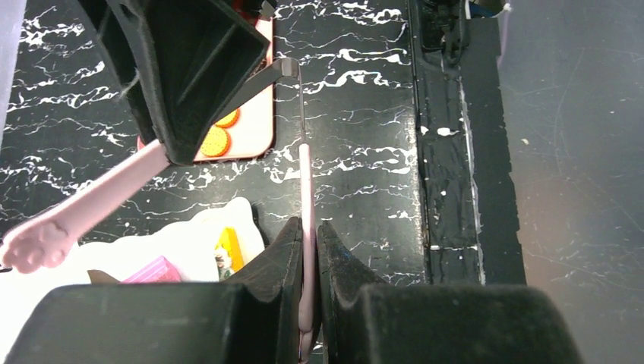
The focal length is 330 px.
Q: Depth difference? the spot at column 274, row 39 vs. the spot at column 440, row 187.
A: 75 mm
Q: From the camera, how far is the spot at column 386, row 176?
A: 473 mm
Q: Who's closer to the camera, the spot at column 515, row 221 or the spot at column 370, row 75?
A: The spot at column 515, row 221
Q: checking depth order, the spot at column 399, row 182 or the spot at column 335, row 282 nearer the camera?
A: The spot at column 335, row 282
